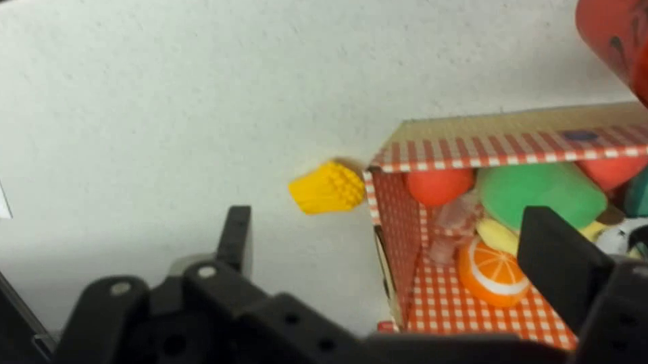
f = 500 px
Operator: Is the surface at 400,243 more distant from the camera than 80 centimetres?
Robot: no
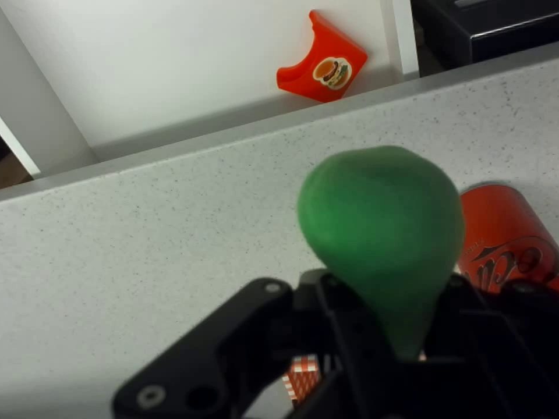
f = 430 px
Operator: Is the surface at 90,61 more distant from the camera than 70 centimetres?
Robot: no
